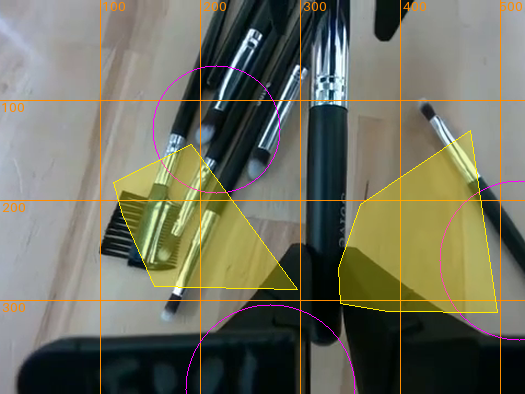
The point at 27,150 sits 140 mm from the camera.
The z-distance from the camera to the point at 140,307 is 122 mm.
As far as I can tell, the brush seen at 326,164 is 101 mm from the camera.
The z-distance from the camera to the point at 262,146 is 134 mm.
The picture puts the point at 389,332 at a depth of 59 mm.
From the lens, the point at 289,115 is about 142 mm away.
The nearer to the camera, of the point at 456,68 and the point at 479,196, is the point at 479,196.
